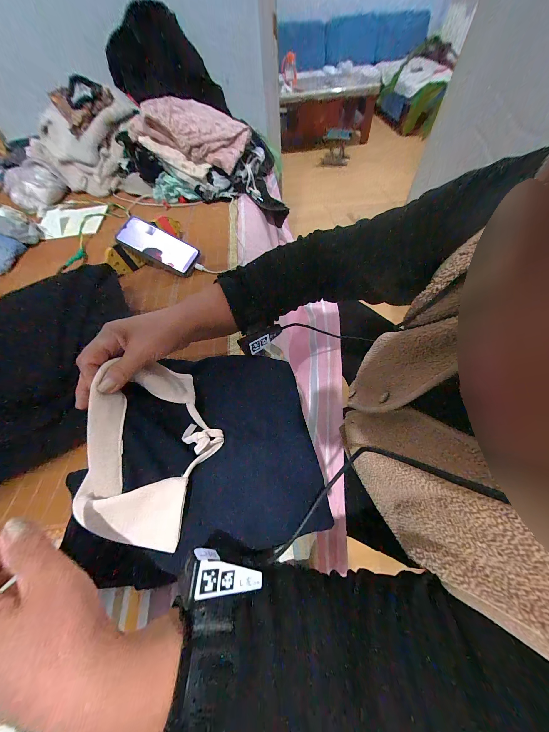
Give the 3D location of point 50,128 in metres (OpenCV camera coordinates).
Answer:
(-0.846, -0.897, 0.879)

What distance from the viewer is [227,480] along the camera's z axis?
0.287 m

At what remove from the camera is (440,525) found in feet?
0.678

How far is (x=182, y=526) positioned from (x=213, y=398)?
0.514 ft

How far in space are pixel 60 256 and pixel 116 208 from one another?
24.8 cm

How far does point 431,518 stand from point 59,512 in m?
0.426

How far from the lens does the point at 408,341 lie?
10.42 inches

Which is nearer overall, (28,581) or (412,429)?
(28,581)

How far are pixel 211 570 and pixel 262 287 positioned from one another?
0.324 m

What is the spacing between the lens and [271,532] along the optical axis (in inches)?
10.12

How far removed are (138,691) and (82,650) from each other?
44 mm

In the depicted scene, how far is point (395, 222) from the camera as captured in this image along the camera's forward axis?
0.267 m

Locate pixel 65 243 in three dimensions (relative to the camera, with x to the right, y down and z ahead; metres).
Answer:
(-0.610, -0.357, 0.681)

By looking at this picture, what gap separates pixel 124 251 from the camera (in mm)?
533

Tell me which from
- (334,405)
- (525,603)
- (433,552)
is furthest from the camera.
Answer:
(334,405)

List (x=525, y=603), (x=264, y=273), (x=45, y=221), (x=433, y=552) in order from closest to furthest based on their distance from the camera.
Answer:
(x=525, y=603)
(x=433, y=552)
(x=264, y=273)
(x=45, y=221)

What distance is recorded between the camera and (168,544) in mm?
232

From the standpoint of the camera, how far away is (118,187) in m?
0.820

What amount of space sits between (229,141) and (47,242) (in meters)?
0.606

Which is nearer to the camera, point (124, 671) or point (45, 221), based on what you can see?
point (124, 671)

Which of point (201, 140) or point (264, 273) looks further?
point (201, 140)

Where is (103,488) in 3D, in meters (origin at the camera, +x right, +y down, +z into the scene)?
(-0.183, 0.131, 0.248)

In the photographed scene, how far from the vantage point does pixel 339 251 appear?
30.7 centimetres
